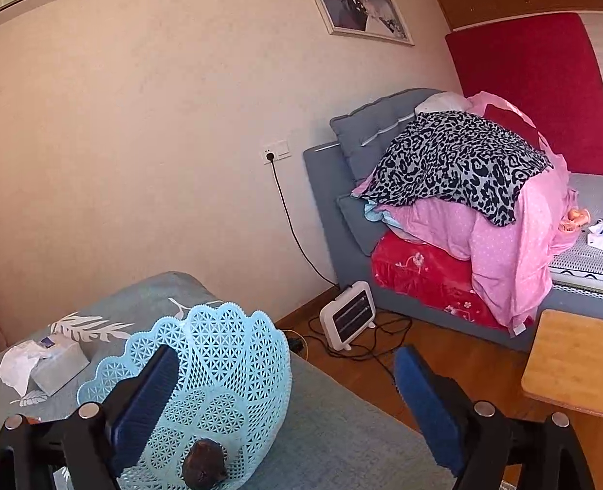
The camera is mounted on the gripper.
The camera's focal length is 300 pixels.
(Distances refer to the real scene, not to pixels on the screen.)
Between pixel (457, 90) and pixel (160, 120), the distance is 307.7 centimetres.
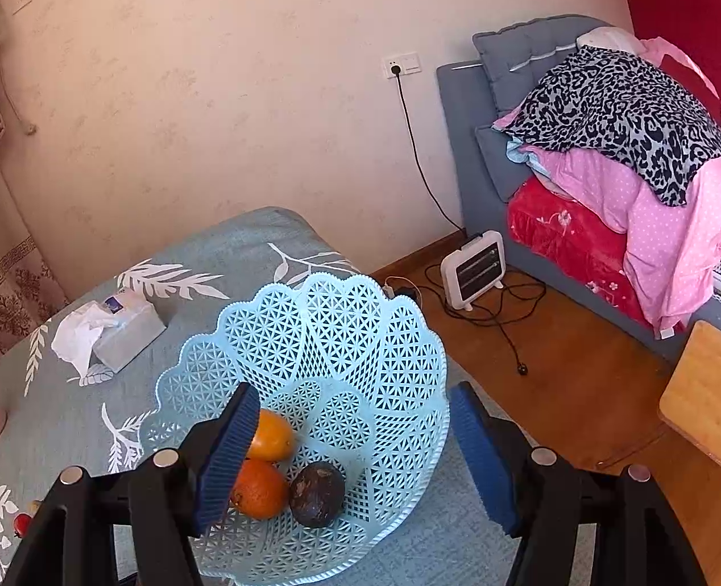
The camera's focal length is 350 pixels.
Between pixel (451, 70) and pixel (269, 30), the distance is 75.2 centimetres.
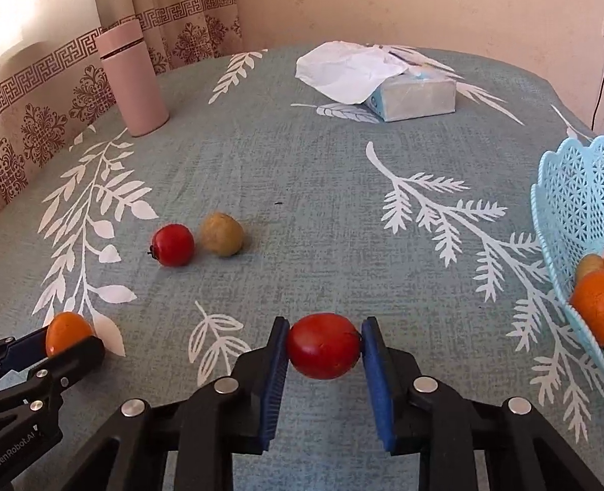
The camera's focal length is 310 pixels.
Between pixel (335, 374) and pixel (393, 314), the distance is 6.3 centimetres.
